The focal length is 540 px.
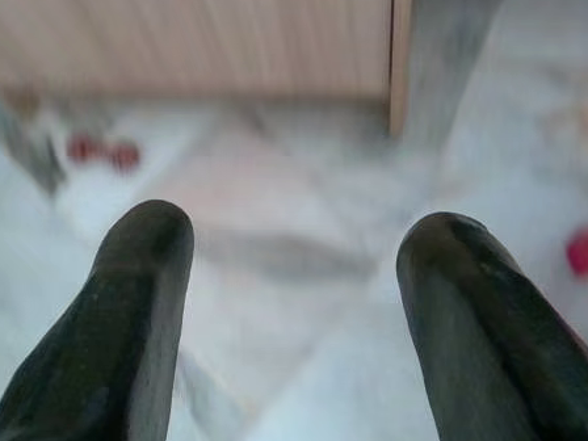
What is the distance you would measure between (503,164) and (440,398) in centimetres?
65.6

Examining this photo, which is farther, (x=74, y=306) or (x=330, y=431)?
(x=330, y=431)

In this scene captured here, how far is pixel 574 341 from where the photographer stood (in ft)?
0.22

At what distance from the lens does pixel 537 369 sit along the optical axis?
0.06m

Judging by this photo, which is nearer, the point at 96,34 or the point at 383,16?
the point at 383,16

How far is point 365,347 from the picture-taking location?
0.61 metres

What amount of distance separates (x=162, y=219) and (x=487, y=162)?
0.66m

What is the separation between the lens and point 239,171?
745 mm

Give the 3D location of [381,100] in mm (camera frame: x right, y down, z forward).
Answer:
(107, -149, 668)

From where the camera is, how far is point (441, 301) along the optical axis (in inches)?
3.39

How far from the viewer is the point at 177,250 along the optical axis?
9.6 centimetres

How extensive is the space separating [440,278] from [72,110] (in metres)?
0.85

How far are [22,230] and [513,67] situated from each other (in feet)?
2.44

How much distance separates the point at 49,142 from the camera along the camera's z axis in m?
0.81

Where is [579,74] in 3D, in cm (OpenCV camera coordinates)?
(39.8, -20.5, 76.9)

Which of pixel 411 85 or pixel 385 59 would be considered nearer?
pixel 385 59

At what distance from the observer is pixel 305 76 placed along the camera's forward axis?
63.2 centimetres

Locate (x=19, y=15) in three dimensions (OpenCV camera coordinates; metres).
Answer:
(-0.320, -0.240, 0.599)

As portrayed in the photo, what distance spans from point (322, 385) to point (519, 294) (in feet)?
1.81

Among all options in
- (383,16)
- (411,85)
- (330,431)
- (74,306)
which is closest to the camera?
(74,306)

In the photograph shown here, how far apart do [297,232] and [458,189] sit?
208 mm

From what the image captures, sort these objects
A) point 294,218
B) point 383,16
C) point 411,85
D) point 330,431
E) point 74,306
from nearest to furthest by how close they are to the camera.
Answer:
point 74,306 < point 383,16 < point 330,431 < point 294,218 < point 411,85

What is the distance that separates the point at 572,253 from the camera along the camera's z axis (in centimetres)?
61.5
